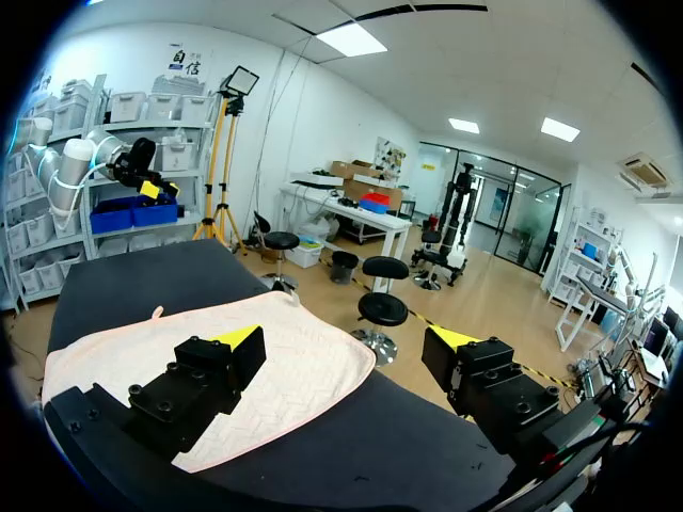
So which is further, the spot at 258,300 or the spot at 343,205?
The spot at 343,205

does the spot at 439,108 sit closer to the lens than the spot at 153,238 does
No

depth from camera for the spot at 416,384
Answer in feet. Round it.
Roughly 4 feet

